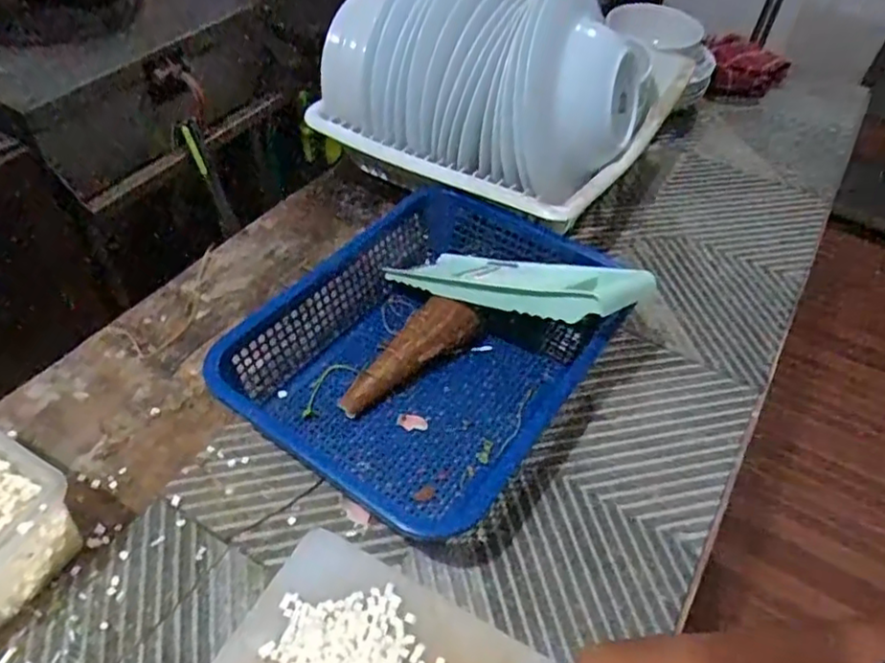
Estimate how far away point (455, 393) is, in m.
0.558
